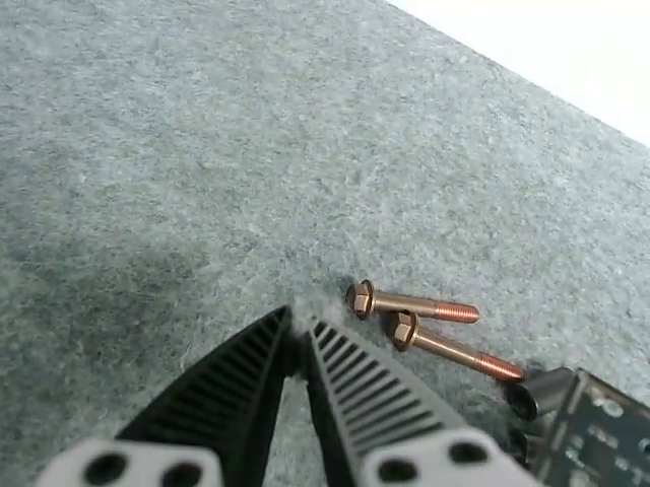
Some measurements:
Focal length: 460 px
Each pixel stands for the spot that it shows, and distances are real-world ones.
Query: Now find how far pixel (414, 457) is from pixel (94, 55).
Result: About 0.297 m.
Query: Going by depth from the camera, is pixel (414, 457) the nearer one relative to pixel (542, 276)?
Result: Yes.
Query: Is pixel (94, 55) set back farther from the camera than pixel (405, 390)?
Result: Yes.
